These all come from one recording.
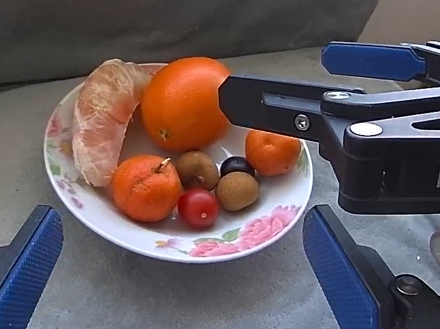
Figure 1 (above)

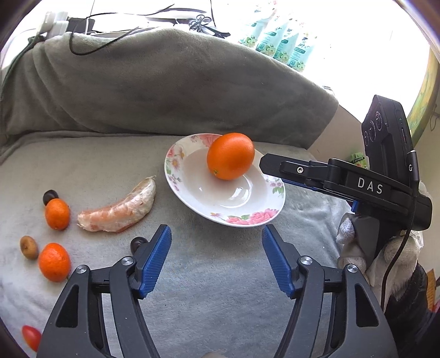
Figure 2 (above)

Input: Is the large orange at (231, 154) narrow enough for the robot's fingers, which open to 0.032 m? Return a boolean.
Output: False
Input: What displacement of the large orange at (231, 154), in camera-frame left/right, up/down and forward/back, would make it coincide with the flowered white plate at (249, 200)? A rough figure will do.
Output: 0.03 m right, 0.06 m down, 0.01 m forward
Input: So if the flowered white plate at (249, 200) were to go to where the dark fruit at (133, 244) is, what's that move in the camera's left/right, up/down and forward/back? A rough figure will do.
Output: 0.13 m left, 0.03 m down, 0.10 m back
